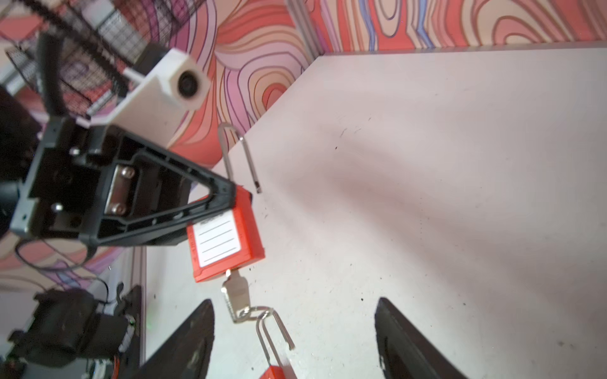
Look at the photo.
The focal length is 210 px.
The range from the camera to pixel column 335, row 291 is 9.8 in.
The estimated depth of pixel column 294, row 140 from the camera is 18.3 in.
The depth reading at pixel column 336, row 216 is 12.0 in.
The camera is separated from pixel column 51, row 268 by 22.1 in.
